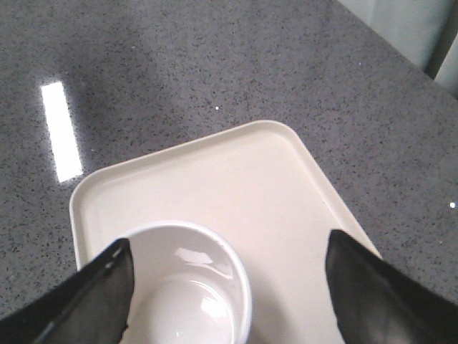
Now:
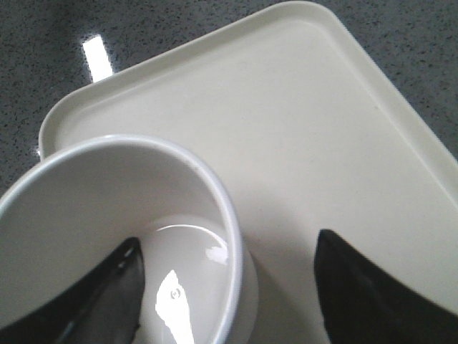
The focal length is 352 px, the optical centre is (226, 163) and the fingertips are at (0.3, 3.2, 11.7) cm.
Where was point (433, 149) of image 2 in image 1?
[357, 233]
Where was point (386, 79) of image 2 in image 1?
[330, 182]
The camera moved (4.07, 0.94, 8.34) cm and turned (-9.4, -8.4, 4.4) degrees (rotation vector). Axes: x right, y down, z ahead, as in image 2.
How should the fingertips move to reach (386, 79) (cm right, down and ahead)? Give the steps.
Match in image 1: (330, 182)
Lens distortion: small
Without the rotation = (330, 182) rotated by (9.4, 8.4, -4.4) degrees = (389, 113)
Disparity in y = 113 − 79 = 34 px
Pixels from centre = 113 − 163 = -50 px
Depth = (focal length × move down − pixels from centre × move ahead) ÷ disparity = (352 × 0.94 − (-50) × 8.34) ÷ 34 = (330.88 − (-417)) ÷ 34 = 747.88 ÷ 34 = 22.0 cm
Right of the camera = (x − centre x) × depth ÷ focal length = (386 − 226) × 22.0 ÷ 352 = 10.0 cm
Down from the camera = (y − centre y) × depth ÷ focal length = (79 − 163) × 22.0 ÷ 352 = -5.2 cm
Offset = (right, down, depth) − fingertips = (10.0, -5.2, 22.0) − (0.3, 3.2, 11.7) = (9.7, -8.4, 10.3) cm
Between the fingers? no
